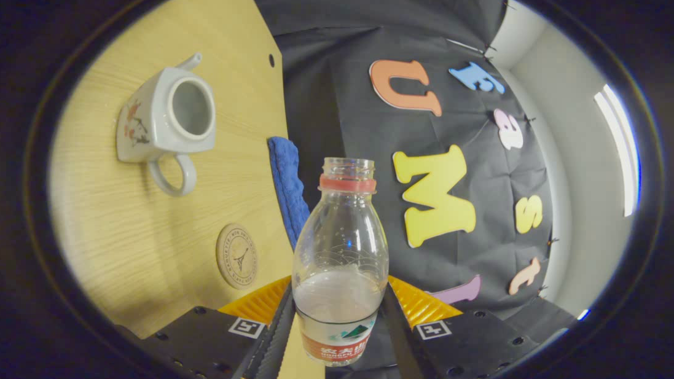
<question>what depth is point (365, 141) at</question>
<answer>roughly 0.659 meters</answer>
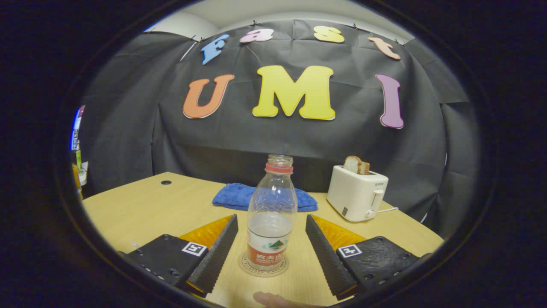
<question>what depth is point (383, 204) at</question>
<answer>roughly 0.410 meters</answer>
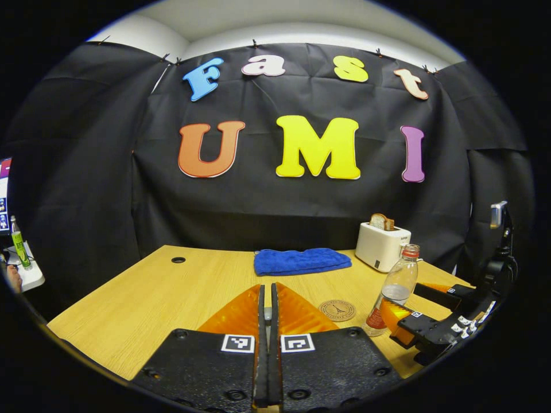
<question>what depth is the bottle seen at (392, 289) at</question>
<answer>roughly 0.204 meters</answer>
